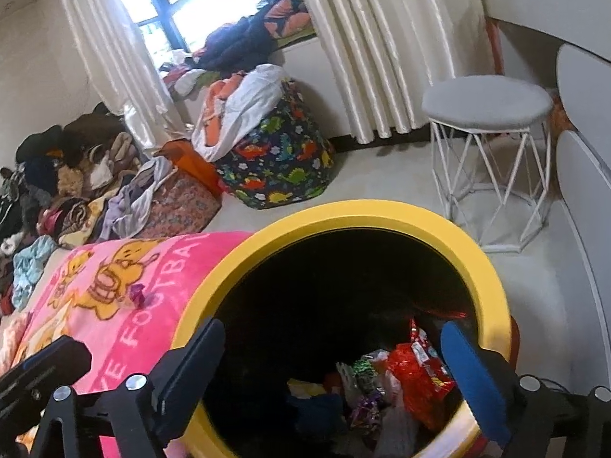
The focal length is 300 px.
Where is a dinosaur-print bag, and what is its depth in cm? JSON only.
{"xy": [282, 164], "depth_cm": 116.2}
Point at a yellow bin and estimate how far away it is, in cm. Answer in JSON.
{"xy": [421, 224], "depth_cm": 24.2}
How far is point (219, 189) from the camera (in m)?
1.665
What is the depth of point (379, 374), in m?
0.349
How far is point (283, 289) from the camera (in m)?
0.315
